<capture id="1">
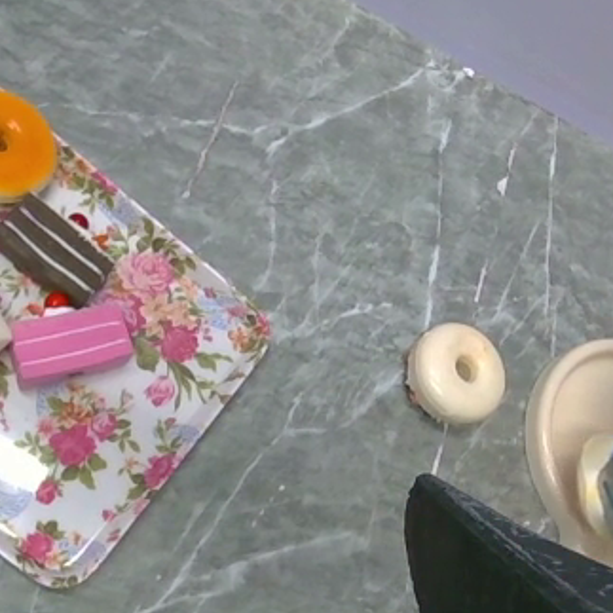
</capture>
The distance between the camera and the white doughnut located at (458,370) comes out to fifty centimetres.
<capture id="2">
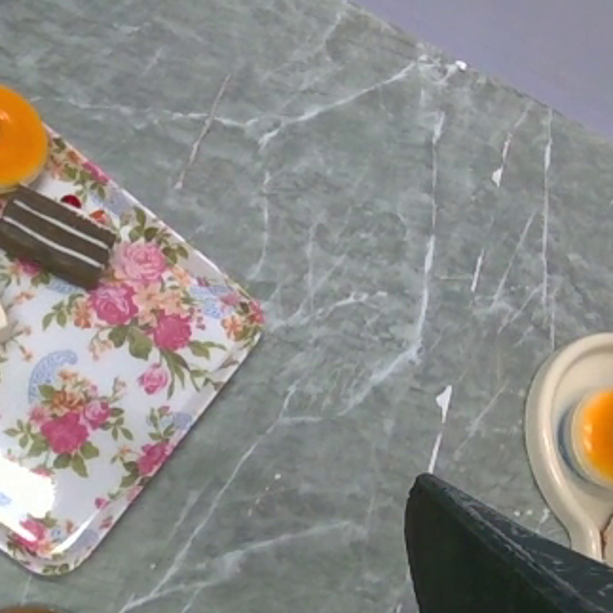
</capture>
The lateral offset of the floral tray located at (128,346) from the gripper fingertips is five centimetres left.
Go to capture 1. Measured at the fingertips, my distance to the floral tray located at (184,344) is thirty-two centimetres.
